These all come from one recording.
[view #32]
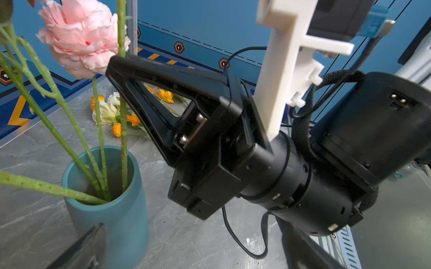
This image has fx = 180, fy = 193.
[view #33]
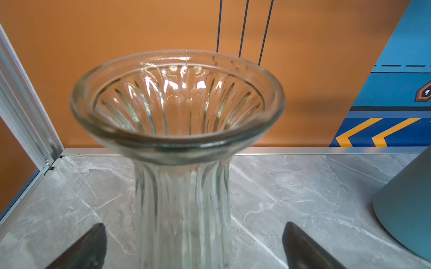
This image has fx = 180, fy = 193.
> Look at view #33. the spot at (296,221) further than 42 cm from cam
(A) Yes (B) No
B
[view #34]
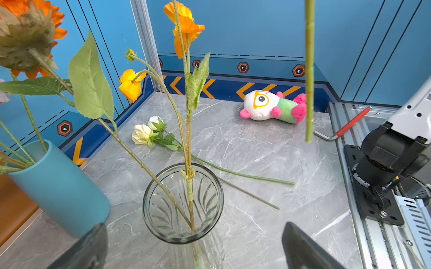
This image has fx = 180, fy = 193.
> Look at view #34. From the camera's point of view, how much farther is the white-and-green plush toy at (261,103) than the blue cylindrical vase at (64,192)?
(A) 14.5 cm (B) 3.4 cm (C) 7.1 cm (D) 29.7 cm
D
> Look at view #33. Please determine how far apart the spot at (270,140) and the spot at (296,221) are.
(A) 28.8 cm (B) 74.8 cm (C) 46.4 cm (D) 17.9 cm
D
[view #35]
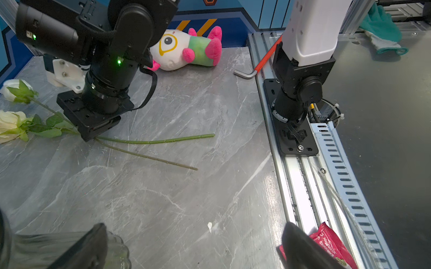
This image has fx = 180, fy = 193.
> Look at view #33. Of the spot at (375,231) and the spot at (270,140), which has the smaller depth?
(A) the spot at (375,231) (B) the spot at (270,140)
A
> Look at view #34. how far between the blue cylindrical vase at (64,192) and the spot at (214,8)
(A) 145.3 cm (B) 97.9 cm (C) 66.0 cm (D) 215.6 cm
C
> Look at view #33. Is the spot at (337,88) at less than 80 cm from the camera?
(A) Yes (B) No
A
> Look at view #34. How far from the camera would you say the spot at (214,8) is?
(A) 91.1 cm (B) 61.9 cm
B
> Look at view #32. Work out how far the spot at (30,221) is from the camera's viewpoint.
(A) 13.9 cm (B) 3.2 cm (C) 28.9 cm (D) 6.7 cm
C
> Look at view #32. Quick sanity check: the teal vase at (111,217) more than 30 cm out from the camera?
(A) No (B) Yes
A
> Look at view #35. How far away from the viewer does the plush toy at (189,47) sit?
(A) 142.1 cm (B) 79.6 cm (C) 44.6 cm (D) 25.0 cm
C
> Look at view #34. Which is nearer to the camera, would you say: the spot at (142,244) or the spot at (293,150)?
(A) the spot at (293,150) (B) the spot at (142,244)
B
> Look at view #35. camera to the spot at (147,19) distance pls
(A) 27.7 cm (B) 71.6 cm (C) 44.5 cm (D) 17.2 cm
D
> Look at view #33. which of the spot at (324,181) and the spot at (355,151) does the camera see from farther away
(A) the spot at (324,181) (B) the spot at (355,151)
B
